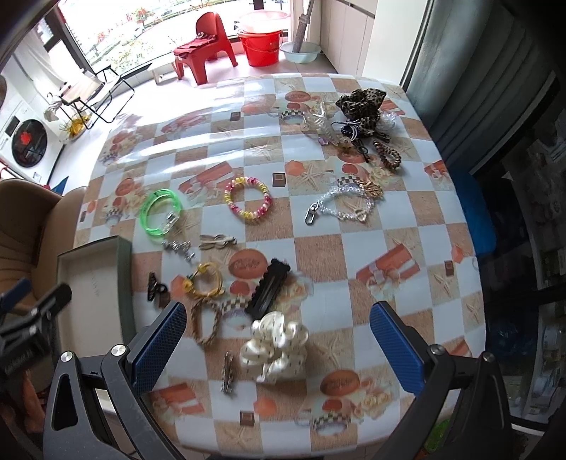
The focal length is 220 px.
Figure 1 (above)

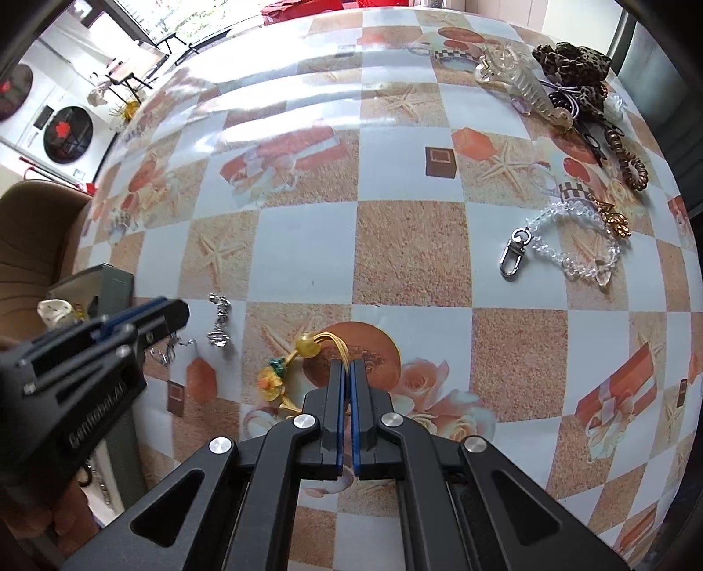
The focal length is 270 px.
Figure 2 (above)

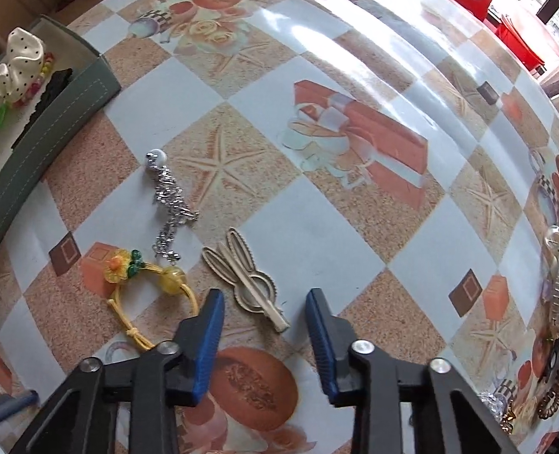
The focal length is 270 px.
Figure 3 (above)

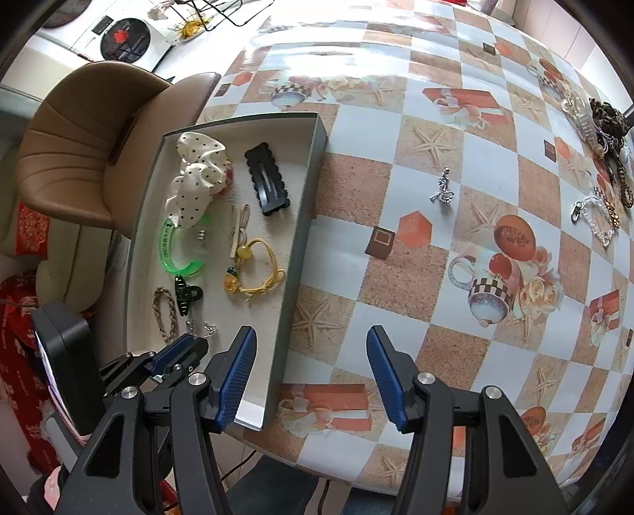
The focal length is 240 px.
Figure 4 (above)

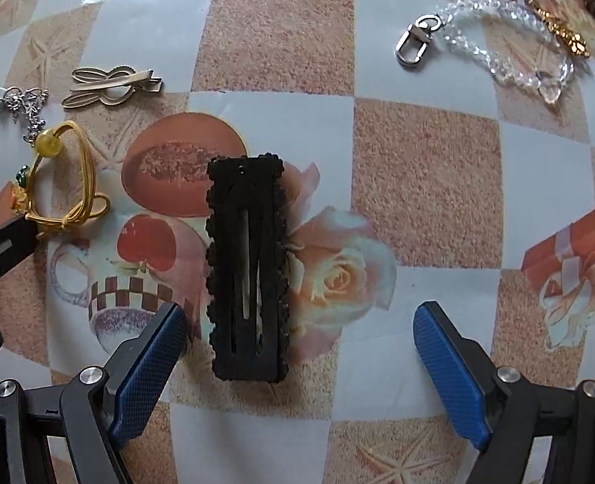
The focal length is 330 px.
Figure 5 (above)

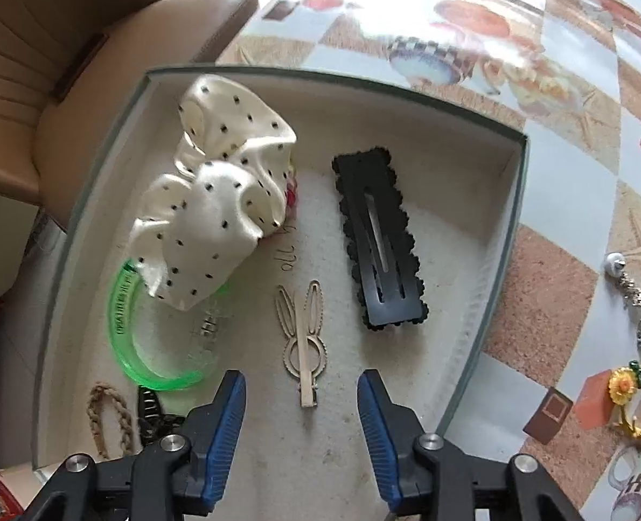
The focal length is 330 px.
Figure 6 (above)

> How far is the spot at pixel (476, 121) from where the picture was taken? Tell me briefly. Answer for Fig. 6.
Maybe 0.120m.
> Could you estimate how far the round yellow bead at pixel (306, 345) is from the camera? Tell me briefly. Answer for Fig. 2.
It's 0.142m away.
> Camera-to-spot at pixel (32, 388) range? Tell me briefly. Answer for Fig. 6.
Depth: 0.886m.
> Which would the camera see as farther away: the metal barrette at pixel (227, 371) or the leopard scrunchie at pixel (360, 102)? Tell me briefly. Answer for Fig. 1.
The leopard scrunchie is further away.
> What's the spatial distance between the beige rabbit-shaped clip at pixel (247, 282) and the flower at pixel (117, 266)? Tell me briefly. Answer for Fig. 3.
About 0.068m.
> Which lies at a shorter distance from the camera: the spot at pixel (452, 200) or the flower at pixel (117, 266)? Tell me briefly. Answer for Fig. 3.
The flower at pixel (117, 266) is closer to the camera.
